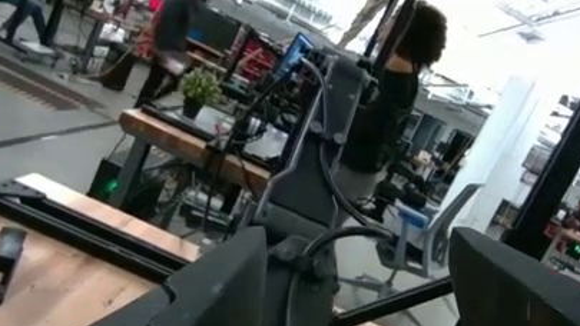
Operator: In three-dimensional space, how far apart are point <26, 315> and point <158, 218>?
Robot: 2.02m
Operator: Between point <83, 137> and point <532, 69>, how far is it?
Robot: 4.22m
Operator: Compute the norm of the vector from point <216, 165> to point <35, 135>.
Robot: 2.45m
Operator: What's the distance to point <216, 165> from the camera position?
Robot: 1.76m
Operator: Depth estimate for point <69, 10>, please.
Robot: 5.46m
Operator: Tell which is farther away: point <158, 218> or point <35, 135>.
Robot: Point <35, 135>
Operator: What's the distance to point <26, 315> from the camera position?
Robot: 0.52m
